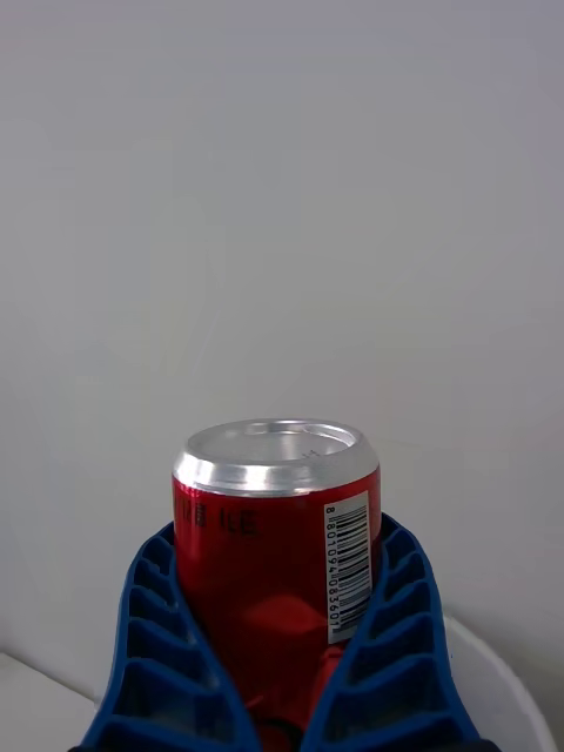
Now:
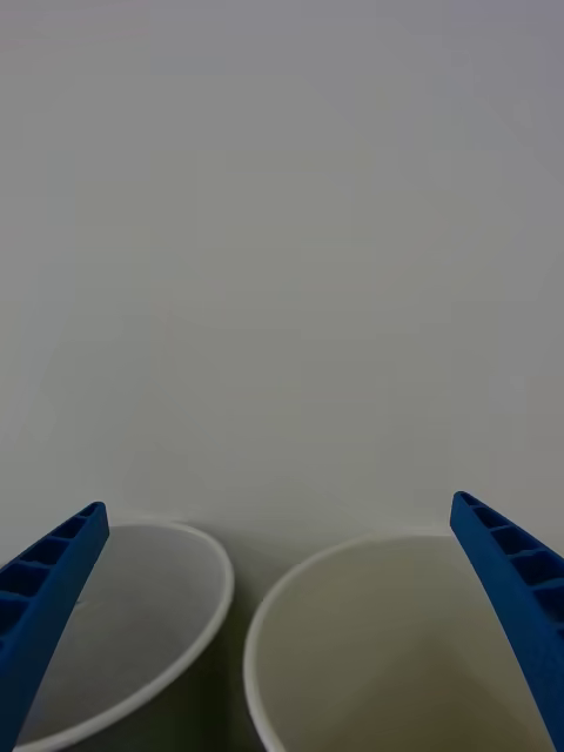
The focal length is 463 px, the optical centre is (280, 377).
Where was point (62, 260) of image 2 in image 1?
[248, 226]
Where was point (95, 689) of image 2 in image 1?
out of view
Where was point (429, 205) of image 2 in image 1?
out of view
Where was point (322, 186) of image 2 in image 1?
out of view
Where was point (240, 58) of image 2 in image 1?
out of view
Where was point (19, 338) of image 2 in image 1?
[192, 332]
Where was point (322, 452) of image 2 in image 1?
out of view
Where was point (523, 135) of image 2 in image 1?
out of view
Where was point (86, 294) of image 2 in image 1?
[278, 271]
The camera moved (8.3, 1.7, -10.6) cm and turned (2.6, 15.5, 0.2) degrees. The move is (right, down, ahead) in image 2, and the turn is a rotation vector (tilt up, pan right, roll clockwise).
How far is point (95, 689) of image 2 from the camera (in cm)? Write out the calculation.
Match in image 1: out of view, so can't triangulate
Estimated depth ≈ 34.4 cm
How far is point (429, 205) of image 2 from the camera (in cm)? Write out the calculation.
Match in image 1: out of view, so can't triangulate
Estimated depth ≈ 31.3 cm
